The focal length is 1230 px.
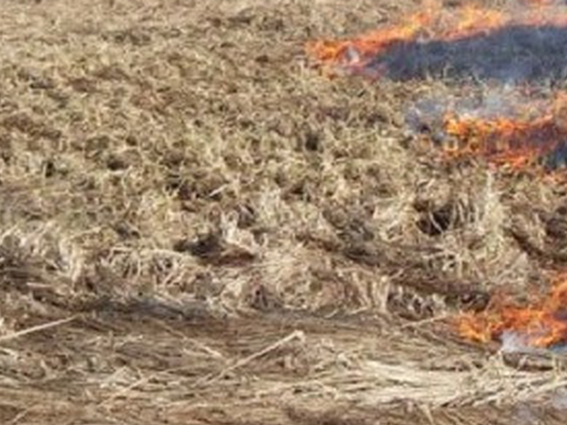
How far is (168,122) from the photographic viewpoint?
8.75 m

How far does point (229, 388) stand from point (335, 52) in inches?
302

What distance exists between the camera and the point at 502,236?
606 cm

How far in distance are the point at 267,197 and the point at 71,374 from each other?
2178 millimetres

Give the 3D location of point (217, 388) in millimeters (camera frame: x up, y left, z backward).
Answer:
(-627, 230, -4491)

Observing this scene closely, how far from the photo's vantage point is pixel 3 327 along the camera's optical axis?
508 centimetres

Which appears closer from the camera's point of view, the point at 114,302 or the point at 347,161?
the point at 114,302

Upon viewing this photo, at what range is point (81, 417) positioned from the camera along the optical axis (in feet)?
14.0

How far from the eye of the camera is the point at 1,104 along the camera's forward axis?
9334mm

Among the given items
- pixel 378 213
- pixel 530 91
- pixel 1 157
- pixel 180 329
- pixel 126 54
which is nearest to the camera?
pixel 180 329

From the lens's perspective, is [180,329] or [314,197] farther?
[314,197]

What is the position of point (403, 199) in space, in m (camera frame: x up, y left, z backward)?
(0.07, -0.64, -6.58)

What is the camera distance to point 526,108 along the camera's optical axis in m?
8.88

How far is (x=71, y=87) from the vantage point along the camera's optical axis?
393 inches

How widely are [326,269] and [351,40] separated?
714 cm

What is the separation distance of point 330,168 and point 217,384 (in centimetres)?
294

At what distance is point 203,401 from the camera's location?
4.40m

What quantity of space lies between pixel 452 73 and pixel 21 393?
6526 millimetres

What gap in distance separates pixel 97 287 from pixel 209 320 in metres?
0.68

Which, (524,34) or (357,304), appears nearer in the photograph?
(357,304)

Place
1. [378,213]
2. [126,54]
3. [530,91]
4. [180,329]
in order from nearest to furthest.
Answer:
[180,329] < [378,213] < [530,91] < [126,54]

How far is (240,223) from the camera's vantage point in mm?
6460

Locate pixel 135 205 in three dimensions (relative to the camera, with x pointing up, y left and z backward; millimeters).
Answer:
(43, 793, -6770)
